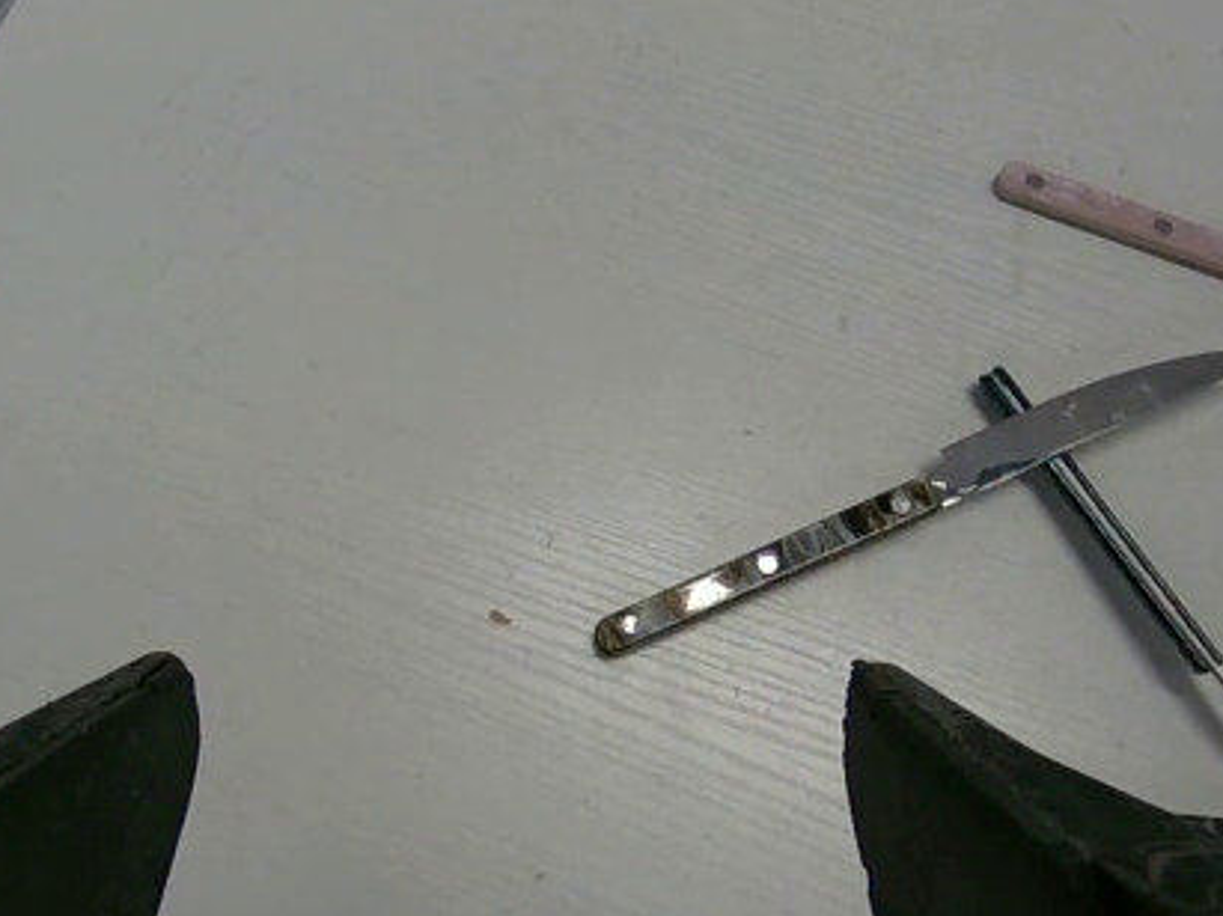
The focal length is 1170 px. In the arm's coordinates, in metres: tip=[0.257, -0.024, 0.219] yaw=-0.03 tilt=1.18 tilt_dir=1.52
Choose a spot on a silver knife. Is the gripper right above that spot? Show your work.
Silver knife: pixel (1072, 420)
Spot straight below the gripper: (506, 808)
Error right in the image ≈ 0.181 m
Error up in the image ≈ 0.122 m
Image right, in the arm's axes = (cos(yaw), sin(yaw)) = (cos(-0.03), sin(-0.03)) = (1.000, -0.030)
Image up, in the arm's axes = (-sin(yaw), cos(yaw)) = (0.030, 1.000)
Move = error right × image right + error up × image up = 0.181 × (1.000, -0.030) + 0.122 × (0.030, 1.000) = (0.185, 0.117) m
New position = tip + move = (0.257, -0.024) + (0.185, 0.117) = (0.442, 0.093) m
Length of the move = √(0.185² + 0.117²) = 0.219 m
Lined up (within 0.02 m)? 0.219 ≥ 0.02, so no
